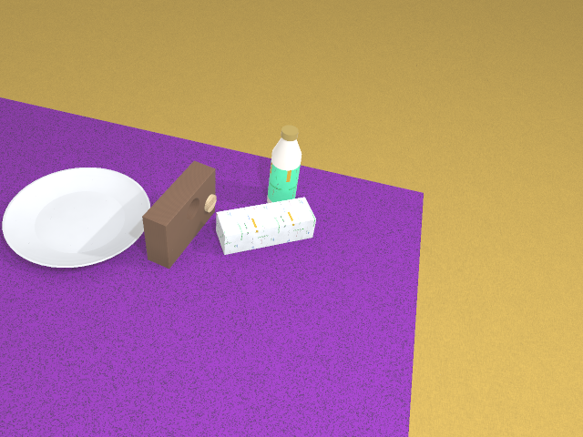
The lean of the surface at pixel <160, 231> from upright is 0 degrees.
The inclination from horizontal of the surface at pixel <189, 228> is 90 degrees.
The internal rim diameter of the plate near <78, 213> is 0.243 metres.
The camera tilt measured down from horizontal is 46 degrees.
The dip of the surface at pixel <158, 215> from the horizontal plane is 0 degrees.
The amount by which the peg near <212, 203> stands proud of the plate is 0.006 metres.
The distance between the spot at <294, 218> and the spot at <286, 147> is 0.128 metres.
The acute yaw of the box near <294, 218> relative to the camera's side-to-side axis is 20 degrees.
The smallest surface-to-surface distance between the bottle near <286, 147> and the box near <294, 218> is 0.021 metres.
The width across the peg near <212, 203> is 0.034 metres.
